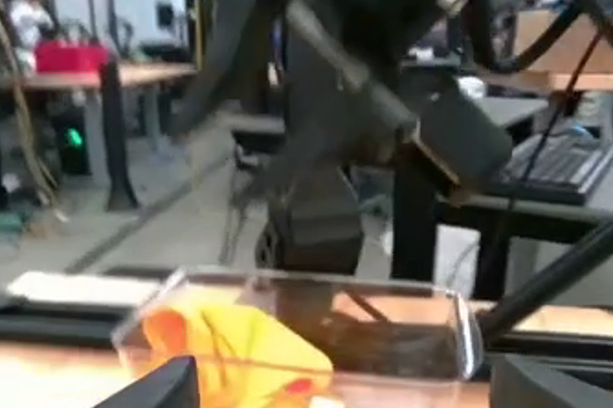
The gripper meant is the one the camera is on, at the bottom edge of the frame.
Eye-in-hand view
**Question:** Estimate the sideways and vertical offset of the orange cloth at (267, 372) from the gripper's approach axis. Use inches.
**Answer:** 1.0 in left; 5.1 in down

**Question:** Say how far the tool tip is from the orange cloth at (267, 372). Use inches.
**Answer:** 11.3 in

